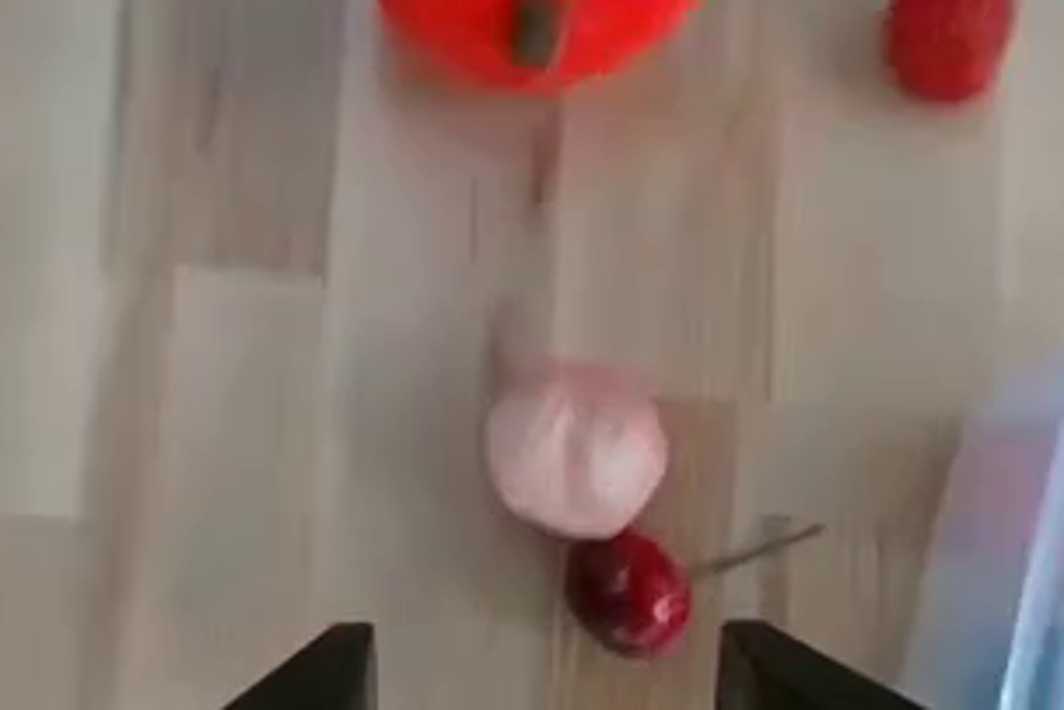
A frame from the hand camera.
I'm wondering whether the red cherry at (624, 575) is less wide than 10 millimeters. -> No.
Need depth of the red cherry at (624, 575) from the camera. [millimeters] -> 202 millimeters.
